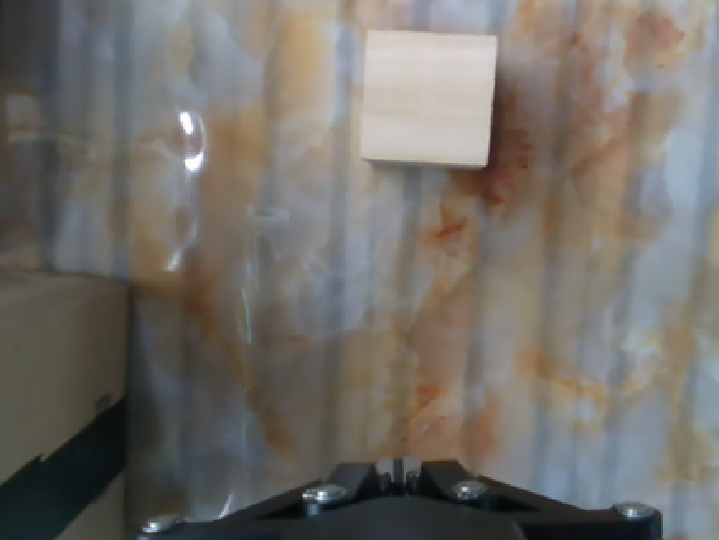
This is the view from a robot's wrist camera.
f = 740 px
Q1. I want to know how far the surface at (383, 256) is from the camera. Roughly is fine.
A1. ~41 cm.

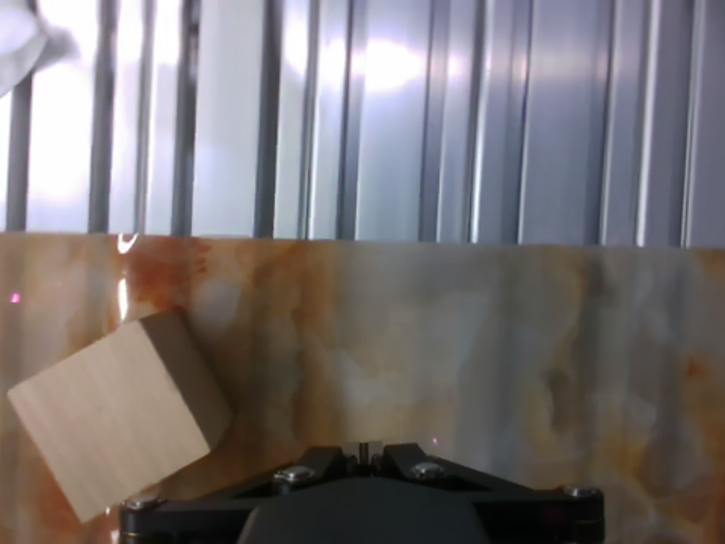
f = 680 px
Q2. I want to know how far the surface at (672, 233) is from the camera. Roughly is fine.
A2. ~33 cm.

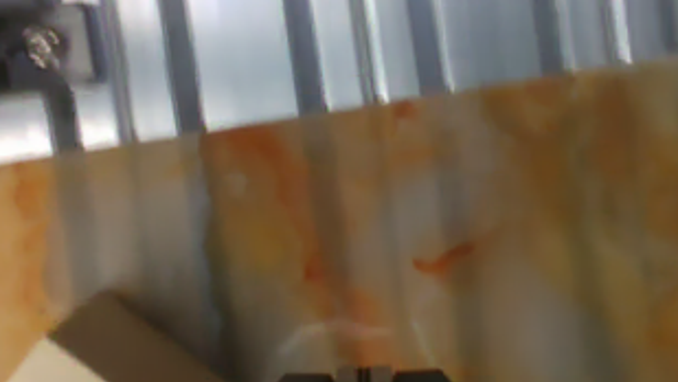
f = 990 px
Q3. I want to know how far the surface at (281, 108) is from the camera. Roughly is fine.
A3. ~32 cm.

